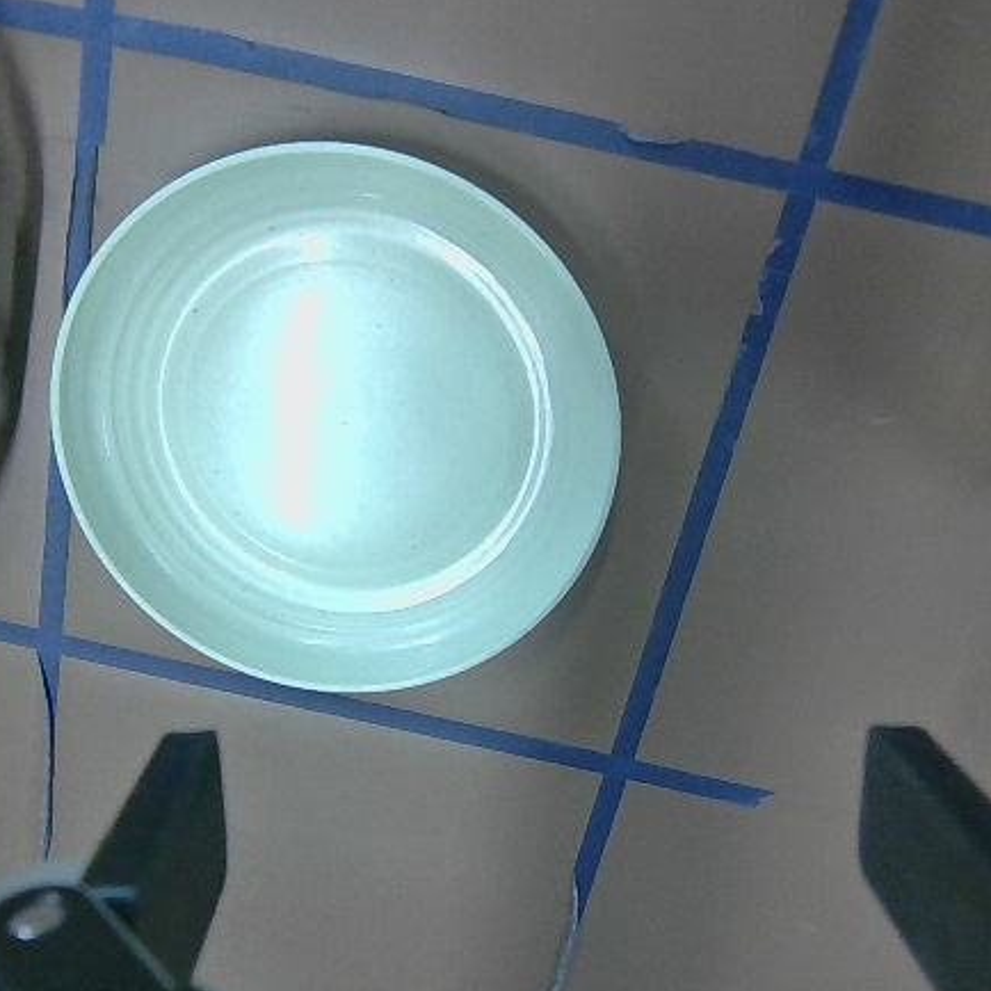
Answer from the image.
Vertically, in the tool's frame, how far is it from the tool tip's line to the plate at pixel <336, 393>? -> up: 1.1 inches
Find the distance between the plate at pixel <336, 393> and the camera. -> 15.1 inches
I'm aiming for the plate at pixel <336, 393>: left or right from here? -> left
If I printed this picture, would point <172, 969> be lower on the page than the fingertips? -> yes
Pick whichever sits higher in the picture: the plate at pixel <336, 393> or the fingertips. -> the plate at pixel <336, 393>
